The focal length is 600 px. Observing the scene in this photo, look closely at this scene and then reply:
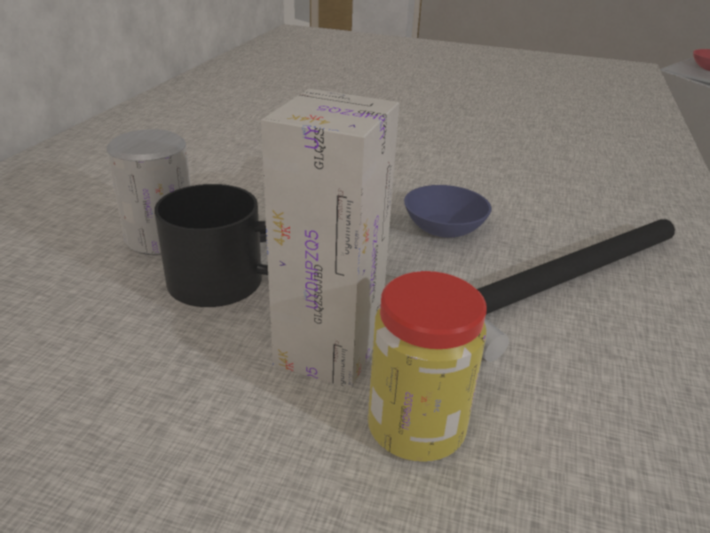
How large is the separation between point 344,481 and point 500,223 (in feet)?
1.322

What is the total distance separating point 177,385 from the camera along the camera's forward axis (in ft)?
1.520

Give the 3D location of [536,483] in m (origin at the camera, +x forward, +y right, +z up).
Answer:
(0.401, 0.121, -0.145)

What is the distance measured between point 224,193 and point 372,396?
272mm

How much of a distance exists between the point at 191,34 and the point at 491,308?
914mm

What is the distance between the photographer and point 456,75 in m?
1.222

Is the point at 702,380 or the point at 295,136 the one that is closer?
the point at 295,136

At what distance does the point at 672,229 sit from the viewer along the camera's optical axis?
2.183 feet

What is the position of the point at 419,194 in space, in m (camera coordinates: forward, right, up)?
(0.702, 0.075, 0.083)

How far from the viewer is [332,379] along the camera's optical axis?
469 millimetres

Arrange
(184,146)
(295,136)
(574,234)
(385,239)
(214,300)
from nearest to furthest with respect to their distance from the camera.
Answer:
(295,136)
(385,239)
(214,300)
(184,146)
(574,234)

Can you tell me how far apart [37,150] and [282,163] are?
1.964 ft

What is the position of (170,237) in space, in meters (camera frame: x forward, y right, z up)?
(0.515, -0.158, 0.025)

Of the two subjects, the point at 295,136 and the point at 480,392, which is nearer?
the point at 295,136

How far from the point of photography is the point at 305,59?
4.223 ft

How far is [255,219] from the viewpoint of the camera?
1.766 ft

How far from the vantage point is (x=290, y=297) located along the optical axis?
0.441 metres

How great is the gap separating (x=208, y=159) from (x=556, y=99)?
26.20 inches

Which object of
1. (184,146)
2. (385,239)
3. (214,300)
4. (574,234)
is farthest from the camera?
(574,234)

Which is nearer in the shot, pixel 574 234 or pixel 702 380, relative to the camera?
pixel 702 380

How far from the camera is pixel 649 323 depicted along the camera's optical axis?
552 millimetres

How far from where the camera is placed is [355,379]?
1.547 ft

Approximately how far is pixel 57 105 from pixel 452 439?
769 mm
